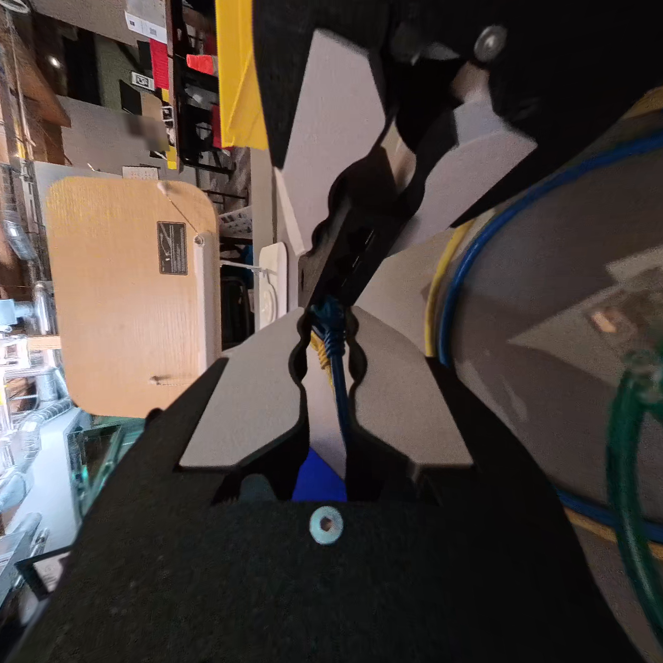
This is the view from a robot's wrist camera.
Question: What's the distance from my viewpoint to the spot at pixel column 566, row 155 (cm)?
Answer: 8.4 centimeters

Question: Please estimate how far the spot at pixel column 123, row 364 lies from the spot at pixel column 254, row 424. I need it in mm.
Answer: 452 millimeters

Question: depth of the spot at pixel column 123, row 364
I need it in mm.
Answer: 416 millimeters

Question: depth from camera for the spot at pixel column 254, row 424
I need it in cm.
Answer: 7.1 centimeters

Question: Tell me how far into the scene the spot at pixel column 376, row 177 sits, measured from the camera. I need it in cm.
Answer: 11.2 centimeters

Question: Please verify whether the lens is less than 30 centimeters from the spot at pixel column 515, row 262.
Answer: yes

